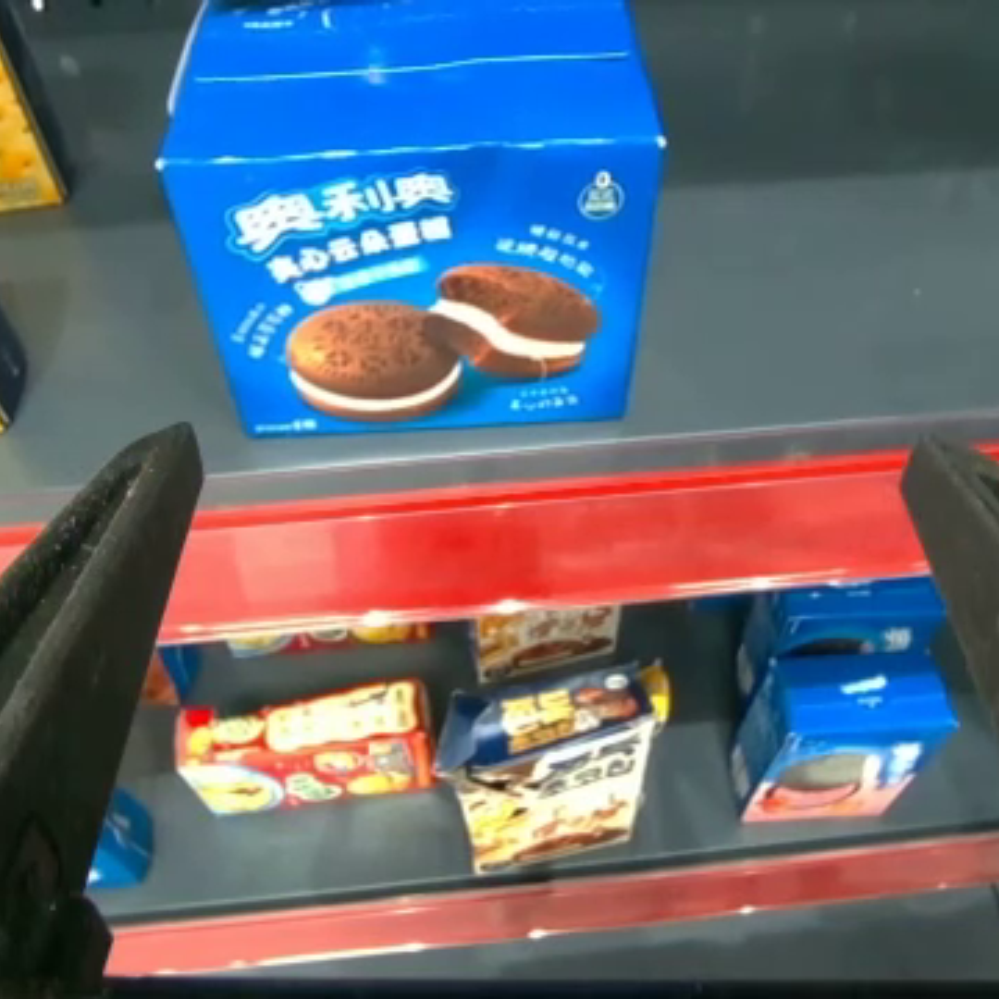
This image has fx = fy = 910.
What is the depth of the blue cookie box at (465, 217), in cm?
21.6
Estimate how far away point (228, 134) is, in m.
0.209
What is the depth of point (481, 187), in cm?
21.1
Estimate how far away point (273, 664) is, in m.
0.665
